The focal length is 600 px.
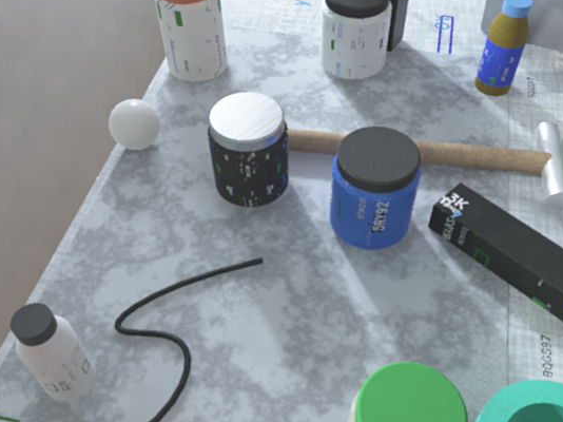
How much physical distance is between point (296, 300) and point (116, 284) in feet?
0.579

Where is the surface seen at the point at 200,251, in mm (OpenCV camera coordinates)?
(-82, 41, 611)

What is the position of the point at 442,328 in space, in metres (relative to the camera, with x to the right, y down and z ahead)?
(0.148, 0.108, 0.547)

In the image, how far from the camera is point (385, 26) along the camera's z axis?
2.431 ft

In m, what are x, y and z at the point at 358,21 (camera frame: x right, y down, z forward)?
(0.092, -0.224, 0.720)

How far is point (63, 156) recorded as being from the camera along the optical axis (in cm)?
108.4

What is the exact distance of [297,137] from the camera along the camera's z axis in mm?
684

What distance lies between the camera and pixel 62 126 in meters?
1.067

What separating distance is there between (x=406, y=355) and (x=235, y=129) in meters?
0.265

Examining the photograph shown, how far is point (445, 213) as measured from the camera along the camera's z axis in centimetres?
59.1

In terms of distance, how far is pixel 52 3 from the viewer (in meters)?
0.985

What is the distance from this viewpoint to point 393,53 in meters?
0.824

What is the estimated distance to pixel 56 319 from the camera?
46.8cm

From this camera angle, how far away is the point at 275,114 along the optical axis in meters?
0.598
